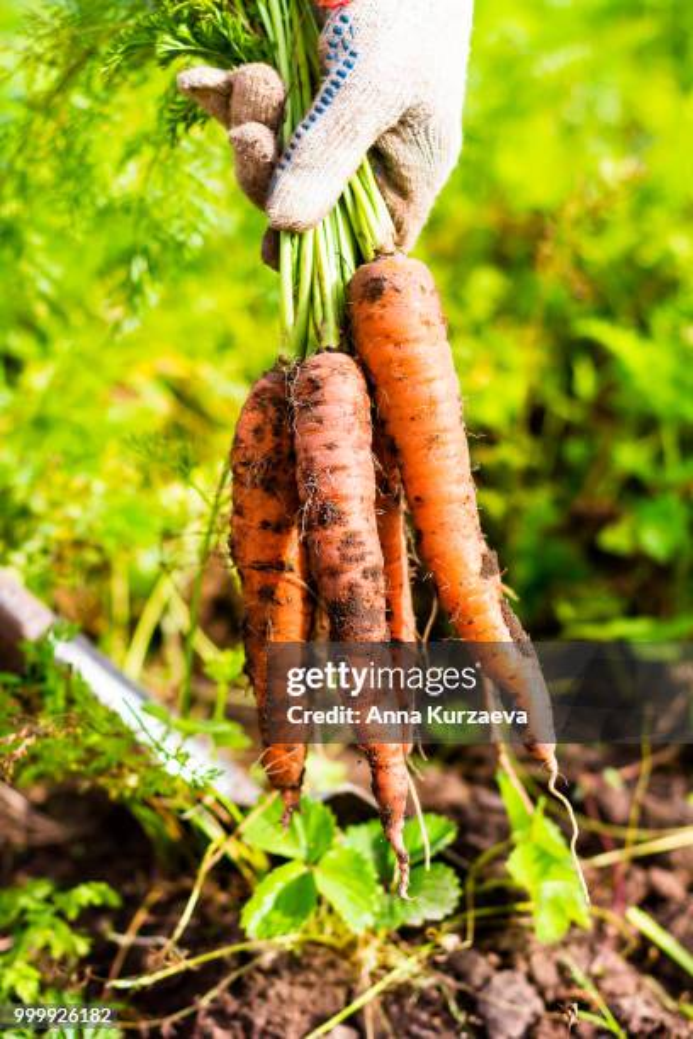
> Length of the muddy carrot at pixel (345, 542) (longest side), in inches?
8.0 inches
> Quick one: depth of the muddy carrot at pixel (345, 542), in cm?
54.5 centimeters
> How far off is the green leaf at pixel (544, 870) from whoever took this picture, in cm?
61.5 centimeters
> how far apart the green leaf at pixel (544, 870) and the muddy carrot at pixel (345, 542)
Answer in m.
0.177 meters
